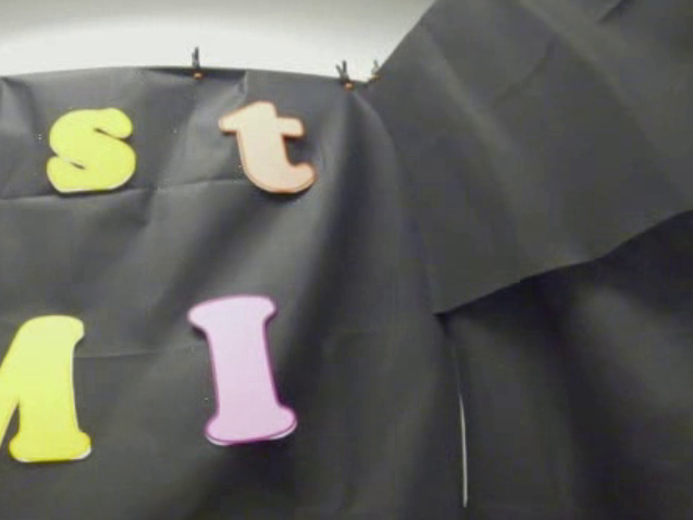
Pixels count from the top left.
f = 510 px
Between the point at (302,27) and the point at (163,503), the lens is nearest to the point at (163,503).
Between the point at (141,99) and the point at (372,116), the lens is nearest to the point at (141,99).
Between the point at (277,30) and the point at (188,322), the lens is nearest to the point at (188,322).
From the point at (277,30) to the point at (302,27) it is 10.4 cm.
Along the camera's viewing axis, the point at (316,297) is 99.1 cm out.
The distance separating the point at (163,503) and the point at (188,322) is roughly 38.5 cm.
